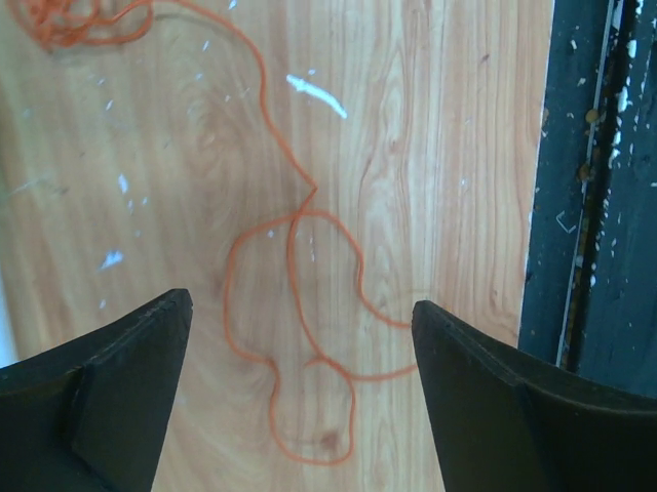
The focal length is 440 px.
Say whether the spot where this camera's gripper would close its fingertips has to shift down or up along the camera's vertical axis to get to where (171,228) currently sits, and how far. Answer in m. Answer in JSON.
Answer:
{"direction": "up", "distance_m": 0.029}

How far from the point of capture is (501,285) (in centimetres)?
25.4

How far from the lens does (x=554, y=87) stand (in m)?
0.230

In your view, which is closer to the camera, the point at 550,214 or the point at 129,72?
the point at 129,72

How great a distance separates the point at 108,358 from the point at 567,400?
82 millimetres

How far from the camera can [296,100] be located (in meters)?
0.212

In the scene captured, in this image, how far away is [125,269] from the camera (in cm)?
23.3

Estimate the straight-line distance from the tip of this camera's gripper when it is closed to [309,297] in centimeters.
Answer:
9.9

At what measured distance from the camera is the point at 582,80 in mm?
232

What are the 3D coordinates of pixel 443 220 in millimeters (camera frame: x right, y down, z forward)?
(61, -13, 239)

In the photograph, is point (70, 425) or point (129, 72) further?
point (129, 72)

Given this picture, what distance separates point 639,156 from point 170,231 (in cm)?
24.6

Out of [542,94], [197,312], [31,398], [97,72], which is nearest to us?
[31,398]

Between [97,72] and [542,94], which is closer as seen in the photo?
[97,72]

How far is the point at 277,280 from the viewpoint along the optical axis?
0.795ft

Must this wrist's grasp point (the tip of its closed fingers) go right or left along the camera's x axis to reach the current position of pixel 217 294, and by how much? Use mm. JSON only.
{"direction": "left", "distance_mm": 52}

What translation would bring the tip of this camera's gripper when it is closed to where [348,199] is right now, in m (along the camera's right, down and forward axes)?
(0.020, -0.044, 0.082)

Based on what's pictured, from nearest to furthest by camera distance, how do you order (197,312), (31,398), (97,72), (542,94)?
(31,398) < (97,72) < (542,94) < (197,312)

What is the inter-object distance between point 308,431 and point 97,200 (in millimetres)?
185

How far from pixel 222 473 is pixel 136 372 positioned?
22.4 cm

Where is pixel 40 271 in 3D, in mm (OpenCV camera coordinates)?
(-156, 14, 229)

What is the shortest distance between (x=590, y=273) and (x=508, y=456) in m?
0.217

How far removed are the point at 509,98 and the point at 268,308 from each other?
0.538ft

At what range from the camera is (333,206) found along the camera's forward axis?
23.1cm

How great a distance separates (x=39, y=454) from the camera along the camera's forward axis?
0.203ft

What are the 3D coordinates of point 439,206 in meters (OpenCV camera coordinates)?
(0.058, -0.021, 0.236)

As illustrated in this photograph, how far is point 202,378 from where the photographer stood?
0.259 meters
